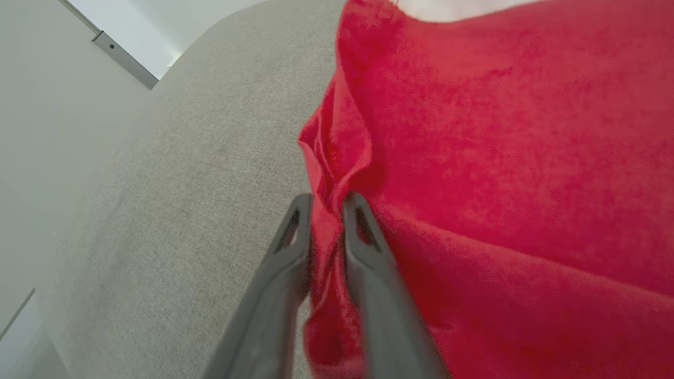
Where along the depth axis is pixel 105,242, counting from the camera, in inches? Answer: 12.5 inches
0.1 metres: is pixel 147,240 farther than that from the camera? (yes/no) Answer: Yes
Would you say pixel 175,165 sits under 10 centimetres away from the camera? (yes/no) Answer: No
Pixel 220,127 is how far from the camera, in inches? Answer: 11.7 inches
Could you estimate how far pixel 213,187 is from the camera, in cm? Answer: 25.1 centimetres
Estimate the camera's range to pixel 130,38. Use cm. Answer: 95.9 centimetres
